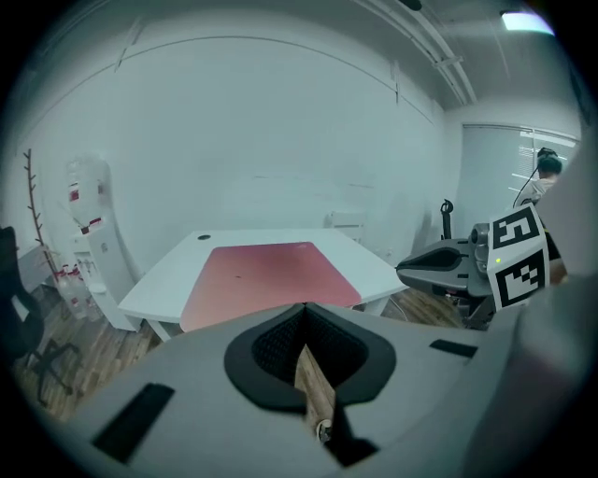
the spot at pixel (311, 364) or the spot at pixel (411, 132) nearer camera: spot at pixel (311, 364)
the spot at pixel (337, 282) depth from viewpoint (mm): 406
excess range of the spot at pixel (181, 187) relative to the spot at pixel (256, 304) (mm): 388
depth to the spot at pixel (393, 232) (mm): 1437
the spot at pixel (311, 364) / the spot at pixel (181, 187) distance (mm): 1404
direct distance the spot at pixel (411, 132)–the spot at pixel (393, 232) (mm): 1164
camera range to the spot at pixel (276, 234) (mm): 761
